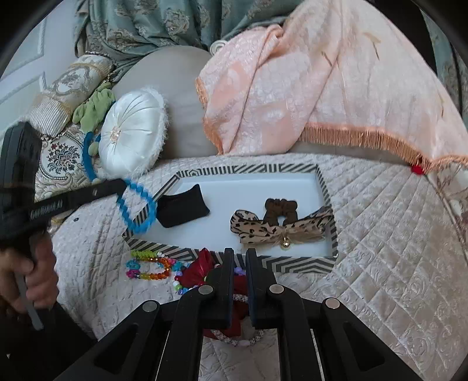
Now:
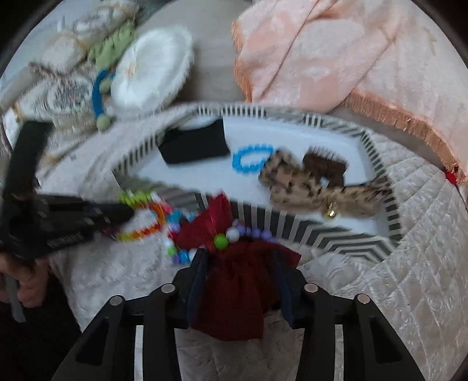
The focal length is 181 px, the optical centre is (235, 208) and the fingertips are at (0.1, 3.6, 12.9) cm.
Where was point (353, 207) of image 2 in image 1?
[304, 235]
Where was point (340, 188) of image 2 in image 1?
[291, 223]
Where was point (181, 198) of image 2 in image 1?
[178, 253]
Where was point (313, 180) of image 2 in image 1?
[267, 224]
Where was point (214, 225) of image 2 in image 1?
[203, 269]
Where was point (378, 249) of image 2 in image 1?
[321, 264]
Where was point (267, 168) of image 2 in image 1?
[232, 223]
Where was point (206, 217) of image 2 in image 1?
[197, 265]
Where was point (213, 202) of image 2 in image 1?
[200, 253]
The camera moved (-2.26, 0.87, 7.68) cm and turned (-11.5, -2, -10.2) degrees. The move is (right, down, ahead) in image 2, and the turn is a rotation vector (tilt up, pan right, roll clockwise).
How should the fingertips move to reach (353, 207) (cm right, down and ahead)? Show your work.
Same point in image 1: (304, 235)
Lens distortion: too large to triangulate
Depth by eye ≈ 15.1 cm
Right of the camera ≈ 11.6 cm
Down from the camera ≈ -0.1 cm
From the fingertips = (right, down, depth) - fingertips = (11.6, -0.1, 15.1) - (0.1, 3.6, 12.9) = (11.5, -3.7, 2.2) cm
Between the fingers? no
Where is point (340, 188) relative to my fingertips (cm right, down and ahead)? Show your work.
Same point in image 1: (291, 223)
Lens distortion: too large to triangulate
Depth by eye ≈ 15.8 cm
Right of the camera ≈ 10.5 cm
Down from the camera ≈ -2.0 cm
From the fingertips = (right, down, depth) - fingertips = (10.5, -2.0, 15.8) - (0.1, 3.6, 12.9) = (10.4, -5.6, 2.9) cm
Between the fingers? no
